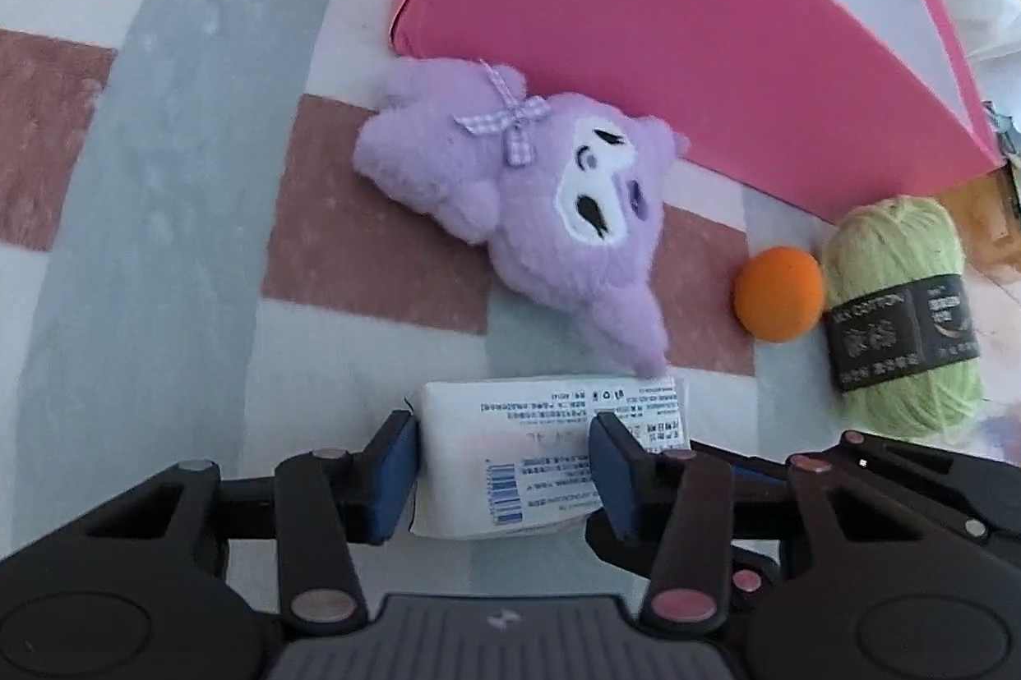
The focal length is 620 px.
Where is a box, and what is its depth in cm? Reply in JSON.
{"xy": [699, 25], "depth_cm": 17.8}
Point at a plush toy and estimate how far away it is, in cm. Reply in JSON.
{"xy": [560, 206], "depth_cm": 17.6}
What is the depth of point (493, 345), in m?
0.196
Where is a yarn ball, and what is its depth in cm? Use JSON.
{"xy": [897, 305], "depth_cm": 24.4}
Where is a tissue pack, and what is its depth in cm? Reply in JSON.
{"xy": [527, 461], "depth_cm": 15.3}
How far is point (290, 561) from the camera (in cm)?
6.7
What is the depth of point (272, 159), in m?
0.175
